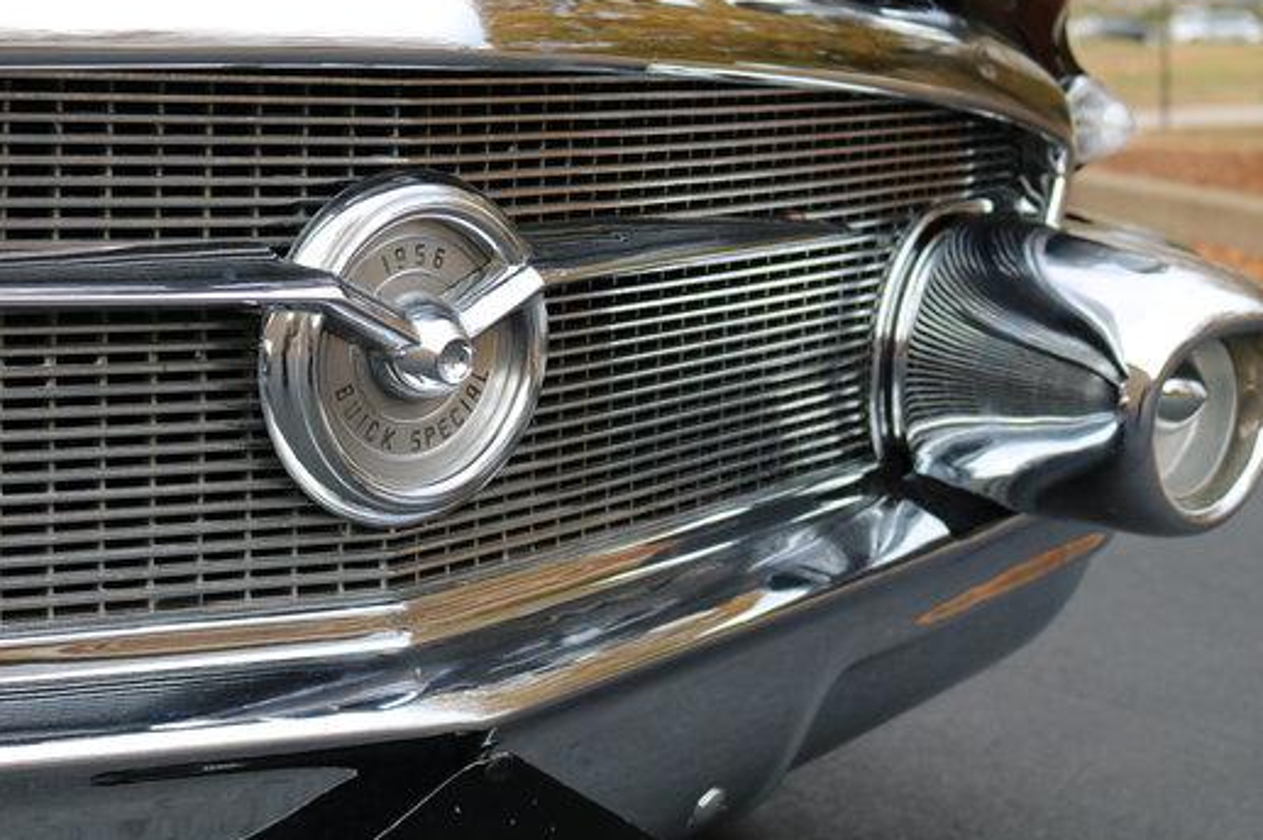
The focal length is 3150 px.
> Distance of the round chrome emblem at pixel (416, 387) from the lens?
167 cm
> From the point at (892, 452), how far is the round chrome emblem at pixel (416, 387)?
45 cm
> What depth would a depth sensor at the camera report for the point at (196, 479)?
169 cm
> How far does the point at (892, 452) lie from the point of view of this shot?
202 cm
